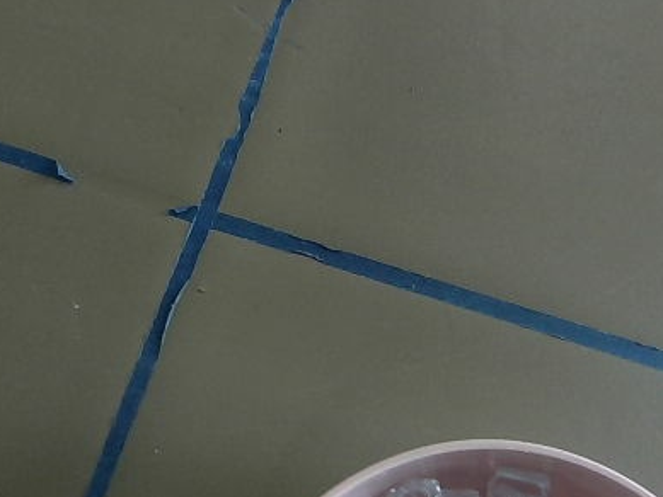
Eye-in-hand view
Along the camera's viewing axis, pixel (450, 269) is 404 mm out.
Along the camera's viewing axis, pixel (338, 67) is 437 mm out.
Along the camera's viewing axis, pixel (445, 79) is 432 mm out.
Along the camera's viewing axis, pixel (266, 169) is 424 mm out.
